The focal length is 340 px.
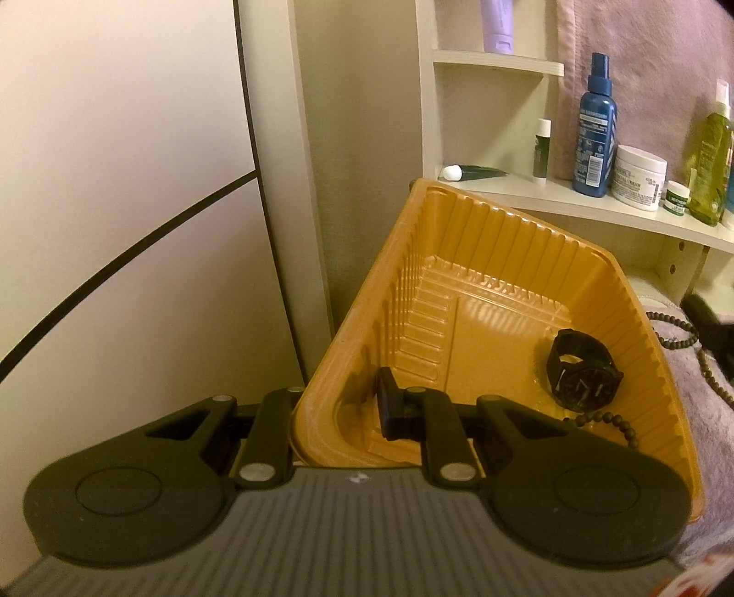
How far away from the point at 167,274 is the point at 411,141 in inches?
12.33

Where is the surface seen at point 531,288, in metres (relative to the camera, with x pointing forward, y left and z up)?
(0.303, -0.170, 0.002)

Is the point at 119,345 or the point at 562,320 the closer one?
the point at 119,345

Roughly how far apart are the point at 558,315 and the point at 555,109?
0.23m

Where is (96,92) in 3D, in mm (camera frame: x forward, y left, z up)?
(171, 200, 151)

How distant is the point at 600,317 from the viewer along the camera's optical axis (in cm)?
24.9

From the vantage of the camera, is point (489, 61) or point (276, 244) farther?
point (276, 244)

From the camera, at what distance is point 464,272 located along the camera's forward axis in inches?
12.10

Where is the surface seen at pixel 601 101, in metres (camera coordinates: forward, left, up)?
(0.234, -0.240, 0.186)

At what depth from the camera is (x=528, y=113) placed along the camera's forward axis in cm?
31.5

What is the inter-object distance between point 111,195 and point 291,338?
0.38 meters

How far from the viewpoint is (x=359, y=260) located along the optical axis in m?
0.51

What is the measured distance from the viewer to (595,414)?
0.18m

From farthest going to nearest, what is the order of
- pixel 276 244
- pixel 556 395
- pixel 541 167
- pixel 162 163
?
pixel 276 244
pixel 541 167
pixel 162 163
pixel 556 395

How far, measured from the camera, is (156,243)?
271mm

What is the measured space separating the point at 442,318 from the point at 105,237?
276mm

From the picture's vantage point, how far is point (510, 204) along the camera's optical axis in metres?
0.30

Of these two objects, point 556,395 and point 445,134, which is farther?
point 445,134

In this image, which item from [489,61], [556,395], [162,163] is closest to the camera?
[556,395]

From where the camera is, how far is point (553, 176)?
33.4 centimetres

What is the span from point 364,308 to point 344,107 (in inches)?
12.74

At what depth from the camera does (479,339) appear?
24.6cm

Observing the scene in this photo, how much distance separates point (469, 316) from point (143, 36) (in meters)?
0.37
